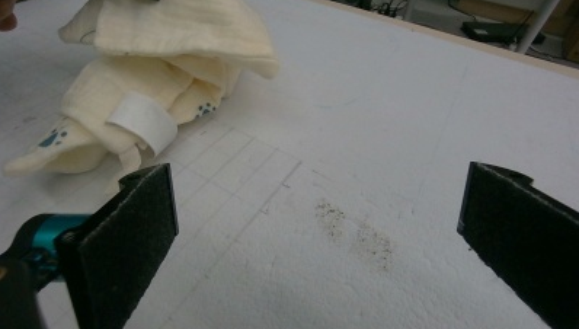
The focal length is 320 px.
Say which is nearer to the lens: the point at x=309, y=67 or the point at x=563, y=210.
the point at x=563, y=210
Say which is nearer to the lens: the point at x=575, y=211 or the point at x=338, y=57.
the point at x=575, y=211
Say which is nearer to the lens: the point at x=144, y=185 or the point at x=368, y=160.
the point at x=144, y=185
